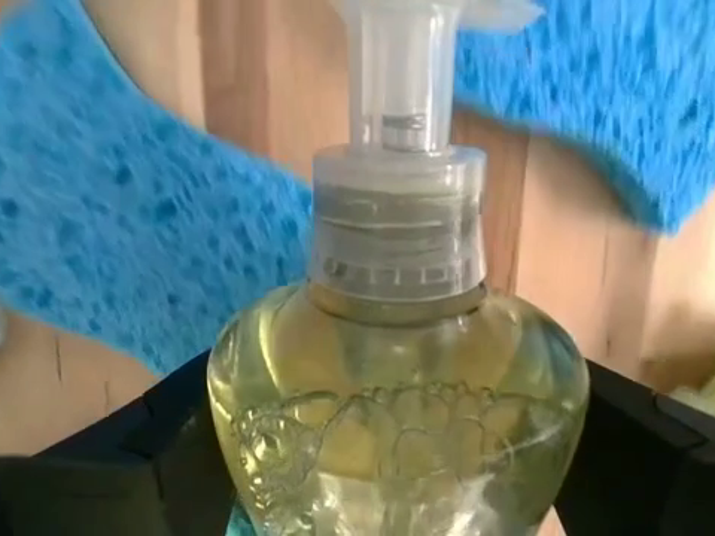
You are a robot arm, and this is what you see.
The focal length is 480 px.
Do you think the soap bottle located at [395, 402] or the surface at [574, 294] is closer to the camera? the soap bottle located at [395, 402]
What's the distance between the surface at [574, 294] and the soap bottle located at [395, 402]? ~108 mm
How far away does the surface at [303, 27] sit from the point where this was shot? ~125 mm
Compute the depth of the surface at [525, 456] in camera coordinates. ~67 mm
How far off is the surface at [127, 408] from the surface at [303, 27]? ~102 mm
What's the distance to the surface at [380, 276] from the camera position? ~71 mm
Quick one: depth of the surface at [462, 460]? ~65 mm
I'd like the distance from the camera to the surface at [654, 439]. ~63 mm
